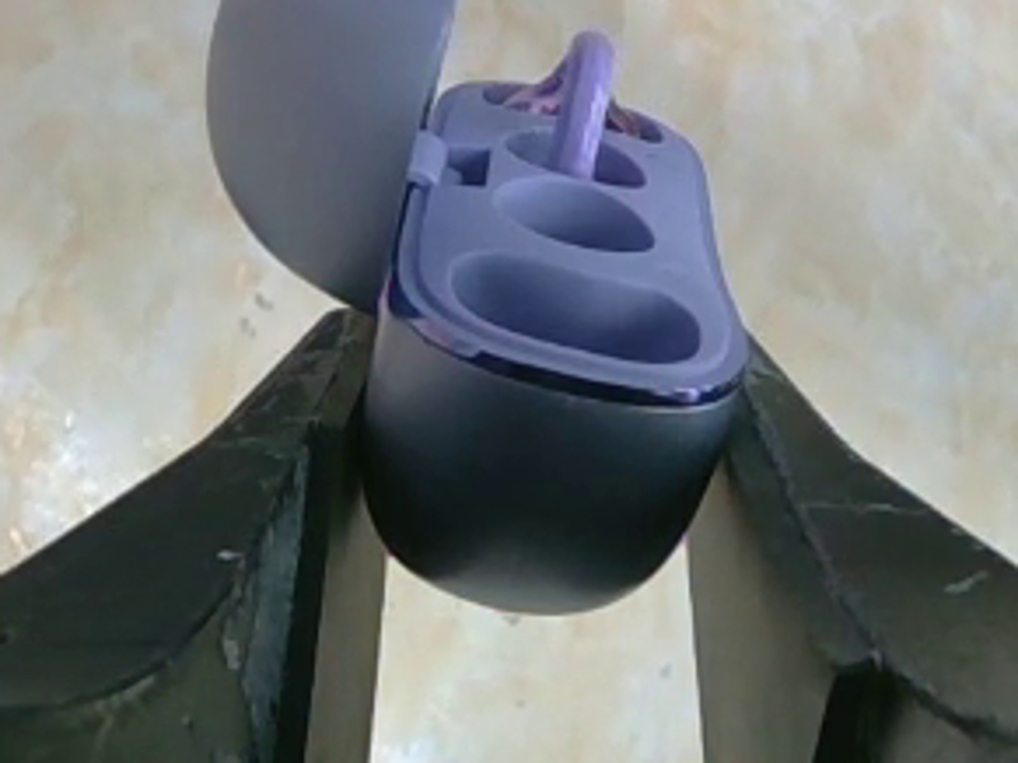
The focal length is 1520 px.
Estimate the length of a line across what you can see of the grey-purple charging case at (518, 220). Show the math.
Physical size: about 3.5 cm
Endpoints: (341, 300), (689, 143)
Size in pixels = sqrt((689 - 341)^2 + (300 - 143)^2) = 382 px
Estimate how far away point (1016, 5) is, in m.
0.56
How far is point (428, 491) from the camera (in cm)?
11.0
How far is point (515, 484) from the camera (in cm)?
10.6
